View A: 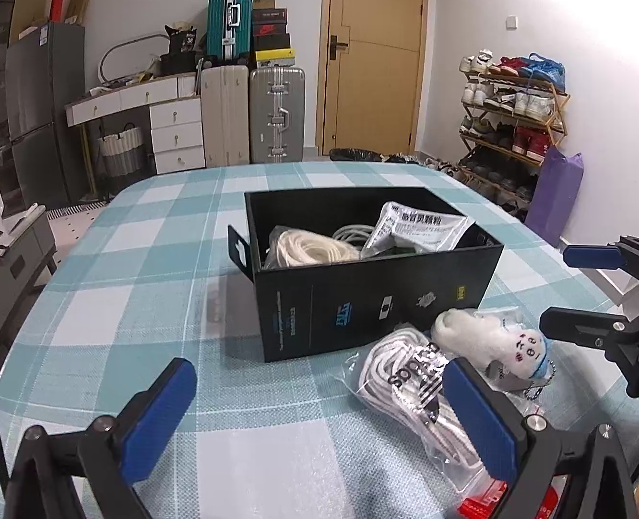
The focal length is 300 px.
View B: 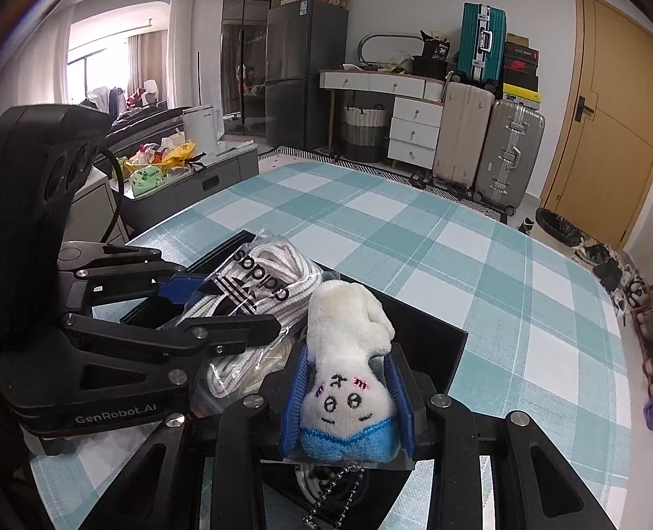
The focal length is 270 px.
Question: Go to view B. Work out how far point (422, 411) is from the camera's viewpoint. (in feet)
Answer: 0.2 feet

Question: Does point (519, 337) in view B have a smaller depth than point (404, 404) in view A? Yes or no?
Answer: no

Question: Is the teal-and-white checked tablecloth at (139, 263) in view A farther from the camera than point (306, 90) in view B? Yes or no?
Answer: no

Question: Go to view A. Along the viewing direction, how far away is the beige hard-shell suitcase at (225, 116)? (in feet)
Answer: 5.3 feet

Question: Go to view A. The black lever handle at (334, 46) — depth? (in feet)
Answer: 6.2 feet

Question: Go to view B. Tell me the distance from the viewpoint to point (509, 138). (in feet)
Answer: 3.9 feet

